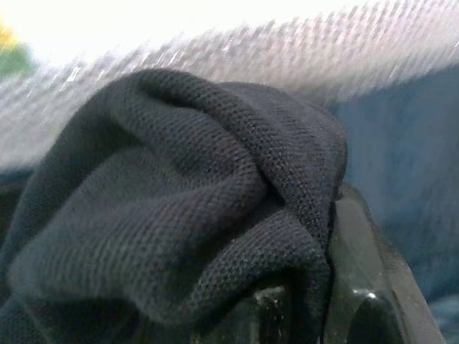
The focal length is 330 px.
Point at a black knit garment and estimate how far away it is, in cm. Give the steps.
Position in the image: (185, 189)
Endpoints: (172, 72), (172, 328)
Span in the image = 328 - 72 = 256 px
Physical span ≈ 4.8 cm
Depth = focal length × physical span / span in the image = 330 × 4.8 / 256 = 6.2 cm
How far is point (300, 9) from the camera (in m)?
0.219
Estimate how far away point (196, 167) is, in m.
0.062
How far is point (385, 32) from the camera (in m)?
0.261
